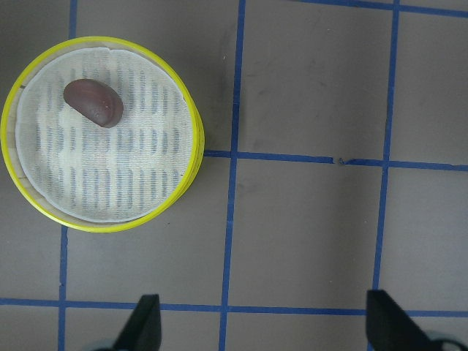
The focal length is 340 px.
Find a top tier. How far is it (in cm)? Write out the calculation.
Location: (146, 161)
Edge pixels: (15, 183), (183, 85)
Apparent size = sqrt((183 - 15)^2 + (183 - 85)^2) = 194 px
True size: about 21.6 cm
Depth = focal length * true size / apparent size = 340 * 21.6 / 194 = 37.9 cm
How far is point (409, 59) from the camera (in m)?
0.520
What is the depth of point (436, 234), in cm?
54.1
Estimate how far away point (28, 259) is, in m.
0.502
